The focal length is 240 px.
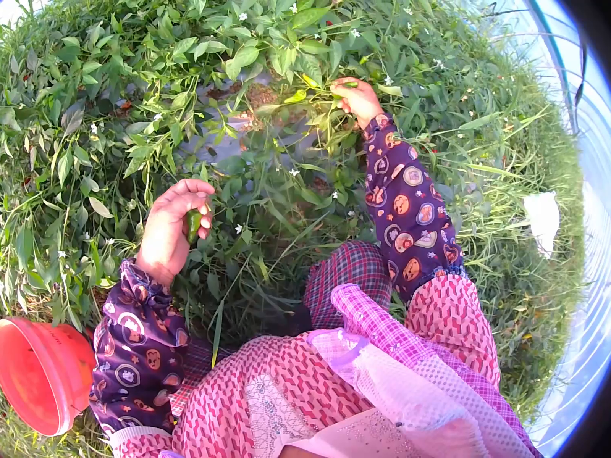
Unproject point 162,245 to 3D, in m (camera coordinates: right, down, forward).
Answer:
(-0.164, 0.020, 0.235)

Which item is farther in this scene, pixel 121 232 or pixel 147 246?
pixel 121 232

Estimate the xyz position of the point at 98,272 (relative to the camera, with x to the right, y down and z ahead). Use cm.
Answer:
(-36.9, 8.1, 29.6)

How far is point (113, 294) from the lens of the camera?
203 mm

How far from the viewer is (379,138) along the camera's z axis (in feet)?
1.19

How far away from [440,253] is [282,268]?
440mm

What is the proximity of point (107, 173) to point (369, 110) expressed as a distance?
545 mm

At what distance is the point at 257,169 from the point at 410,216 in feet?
1.00

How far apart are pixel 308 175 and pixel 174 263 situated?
0.45m

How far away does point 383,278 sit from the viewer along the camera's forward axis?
343 mm

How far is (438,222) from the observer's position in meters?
0.31

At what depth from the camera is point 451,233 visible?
0.30 metres

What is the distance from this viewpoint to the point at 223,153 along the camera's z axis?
0.55 metres

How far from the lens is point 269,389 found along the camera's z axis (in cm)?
22.0

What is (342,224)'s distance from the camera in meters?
0.62

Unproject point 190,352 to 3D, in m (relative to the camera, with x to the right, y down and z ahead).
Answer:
(-0.199, 0.223, 0.339)

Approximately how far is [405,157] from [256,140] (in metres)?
0.39

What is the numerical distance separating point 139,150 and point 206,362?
407 mm

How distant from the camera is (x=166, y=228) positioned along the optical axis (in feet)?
0.77
